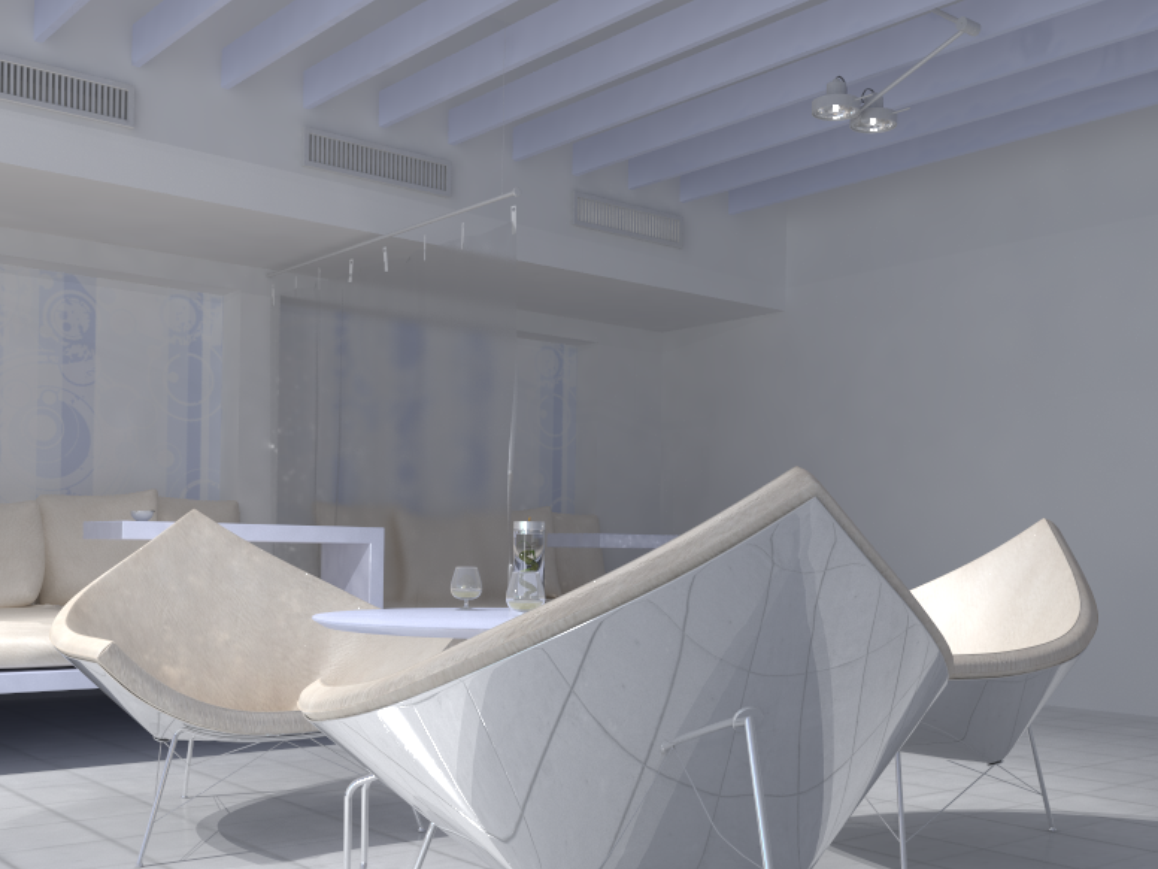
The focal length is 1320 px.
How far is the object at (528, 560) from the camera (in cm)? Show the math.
Edges: (525, 519), (525, 611)
Real size ≈ 18.1 cm
Apparent size = 611 - 519 = 92 px
Distance = focal length * real size / apparent size = 1320 * 18.1 / 92 = 259.7 cm
